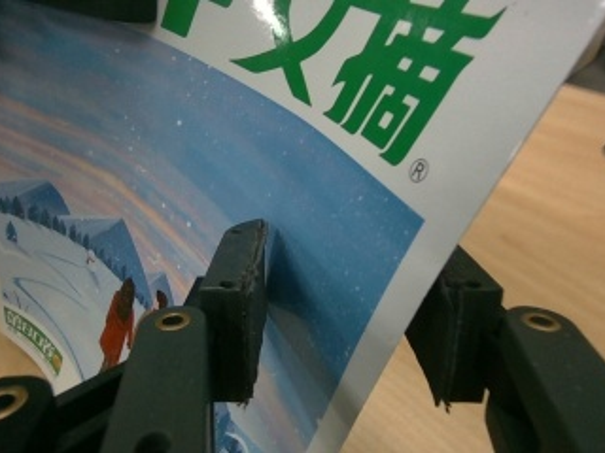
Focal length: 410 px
From the camera, how far is the spot at pixel (59, 263)?
1) 18.7 cm
2) 9.5 cm
3) 4.8 cm
1
From the camera's point of view, is the cover at (182, 170) or the spot at pixel (532, 157) farther away?
1) the cover at (182, 170)
2) the spot at pixel (532, 157)
2
Any idea how far the spot at pixel (318, 36) is from the cover at (182, 170)?
1) 6.4 cm
2) 3.9 cm
3) 2.4 cm
4) 10.4 cm
1
Work out how far the spot at pixel (316, 246) is from the camera's viewpoint.
1) 2.8 cm
2) 10.6 cm
3) 5.4 cm
4) 20.6 cm
2
Which one is deeper in the image, the spot at pixel (318, 36) or the spot at pixel (248, 318)?
1) the spot at pixel (318, 36)
2) the spot at pixel (248, 318)
1
The spot at pixel (303, 406) closer than 7.6 cm to the lens?
1) No
2) Yes
1
How far off is the spot at pixel (258, 53) from whoever took this picture?
1) 10.9 cm
2) 5.6 cm
1
The spot at pixel (258, 53) from the spot at pixel (316, 246), distance?
1) 2.6 cm
2) 5.4 cm
2
